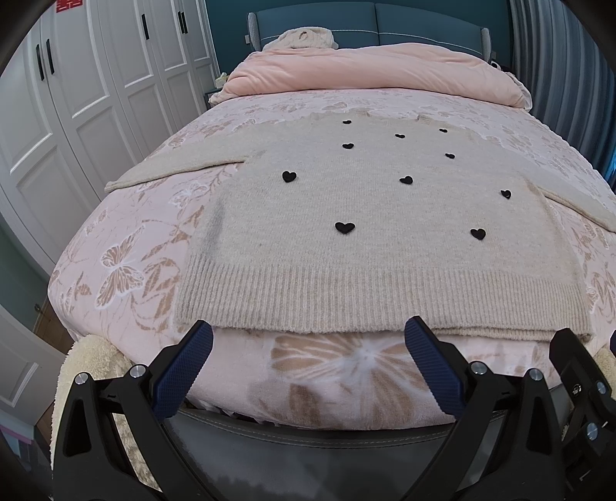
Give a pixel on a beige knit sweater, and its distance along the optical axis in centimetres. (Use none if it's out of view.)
(x=347, y=216), 23.6 cm
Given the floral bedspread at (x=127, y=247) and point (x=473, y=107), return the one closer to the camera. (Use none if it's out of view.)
The floral bedspread at (x=127, y=247).
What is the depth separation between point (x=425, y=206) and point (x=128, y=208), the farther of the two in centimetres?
About 12.3 cm.
